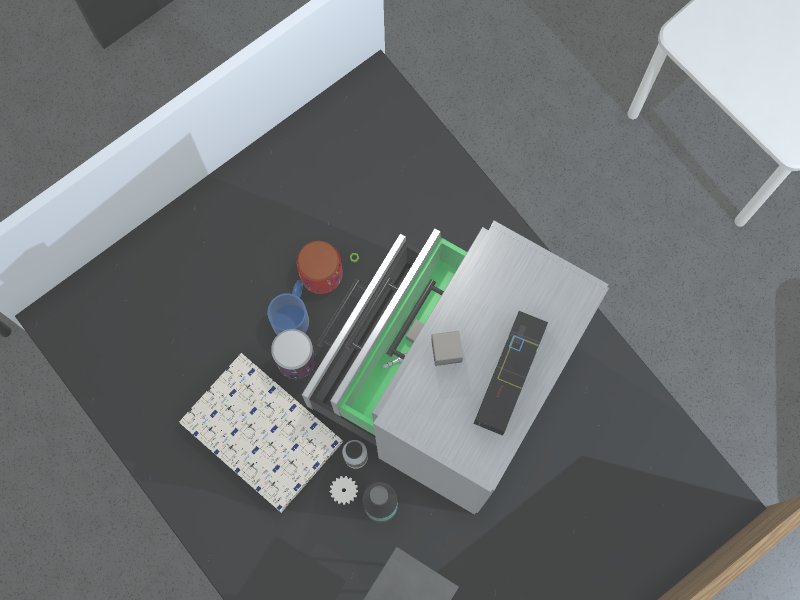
The vector from the book at pixel (261, 432) to the bottle at pixel (380, 502) has a length of 1.1 ft.
Measured from the camera, the farther of the box at pixel (510, 373) and the book at pixel (261, 432) is the book.
Out of the spot at (469, 345) and the spot at (281, 367), the one further from the camera is the spot at (281, 367).
